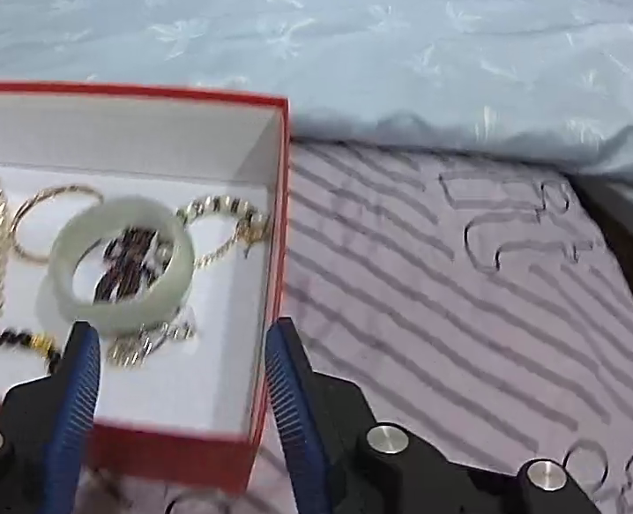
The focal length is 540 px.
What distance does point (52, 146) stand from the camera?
293mm

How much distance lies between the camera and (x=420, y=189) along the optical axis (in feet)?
1.091

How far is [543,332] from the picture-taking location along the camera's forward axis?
10.74 inches

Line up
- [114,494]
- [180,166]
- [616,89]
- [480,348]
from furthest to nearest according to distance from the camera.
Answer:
[616,89], [180,166], [480,348], [114,494]

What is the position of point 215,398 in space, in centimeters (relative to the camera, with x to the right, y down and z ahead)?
(-4.3, 6.4, 23.6)

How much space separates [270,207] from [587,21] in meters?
0.444

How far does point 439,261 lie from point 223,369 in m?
0.131

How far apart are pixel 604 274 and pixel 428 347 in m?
0.142

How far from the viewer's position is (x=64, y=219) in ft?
0.935

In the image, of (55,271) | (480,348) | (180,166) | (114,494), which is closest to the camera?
(114,494)

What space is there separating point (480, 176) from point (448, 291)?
10.3 centimetres

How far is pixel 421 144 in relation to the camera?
349 millimetres

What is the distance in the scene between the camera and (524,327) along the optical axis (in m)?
0.275

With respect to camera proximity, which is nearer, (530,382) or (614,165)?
(530,382)

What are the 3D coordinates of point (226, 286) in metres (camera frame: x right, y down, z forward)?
(-0.045, 0.015, 0.274)

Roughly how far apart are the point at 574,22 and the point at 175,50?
41.4 cm

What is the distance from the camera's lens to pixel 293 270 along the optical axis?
285 mm

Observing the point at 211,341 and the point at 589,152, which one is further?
the point at 589,152

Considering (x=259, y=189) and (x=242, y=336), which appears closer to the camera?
(x=242, y=336)

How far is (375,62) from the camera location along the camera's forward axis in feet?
1.224

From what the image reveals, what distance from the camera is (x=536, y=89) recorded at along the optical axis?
38.4cm

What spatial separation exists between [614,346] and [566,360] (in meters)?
0.042

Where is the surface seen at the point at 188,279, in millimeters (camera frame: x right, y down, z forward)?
(-60, 11, 252)
